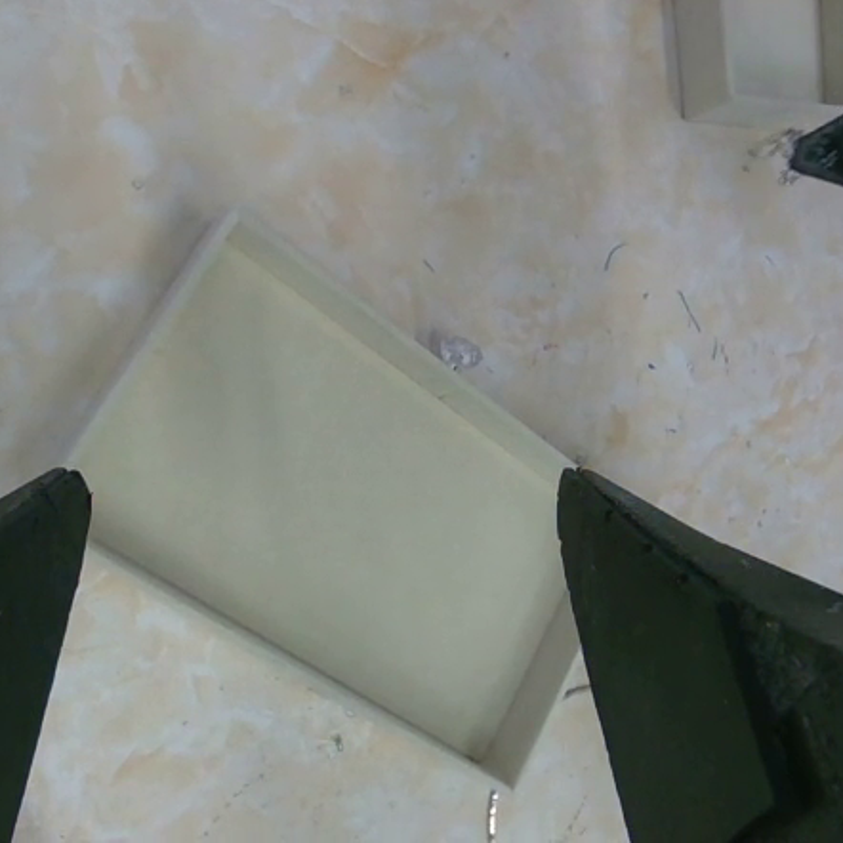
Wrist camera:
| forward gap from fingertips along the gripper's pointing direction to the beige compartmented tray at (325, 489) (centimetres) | 10.4 |
